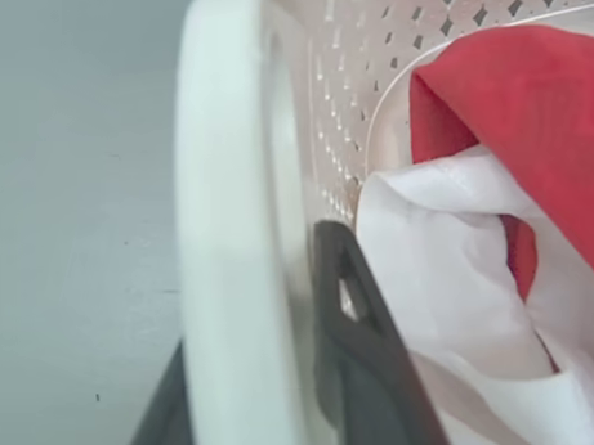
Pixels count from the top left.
(1) Where along the depth axis is the spot at pixel 487,210, counting from the camera?
Options: 16 cm | 5 cm | 8 cm | 11 cm
Solution: 16 cm
(2) Work out how far the spot at pixel 522,181 is from the camera's viewpoint.
Options: 15 cm | 7 cm | 32 cm | 65 cm
Solution: 15 cm
(3) Tell me which of the spot at pixel 95,221 and the spot at pixel 380,19 is more distant from the lens.
Options: the spot at pixel 95,221 | the spot at pixel 380,19
Solution: the spot at pixel 95,221
(4) Please estimate how far the spot at pixel 487,210 lies from the spot at pixel 447,333.
Options: 31 cm | 15 cm | 3 cm | 7 cm
Solution: 3 cm
(5) At what distance from the camera does the spot at pixel 74,130 appear?
Options: 38 cm | 24 cm
Solution: 24 cm
(6) Find the depth of the spot at pixel 447,333.
Options: 25 cm | 15 cm
Solution: 15 cm
(7) Does the spot at pixel 554,12 fall at a range of less than 30 cm from the camera?
Options: Yes | No
Solution: Yes
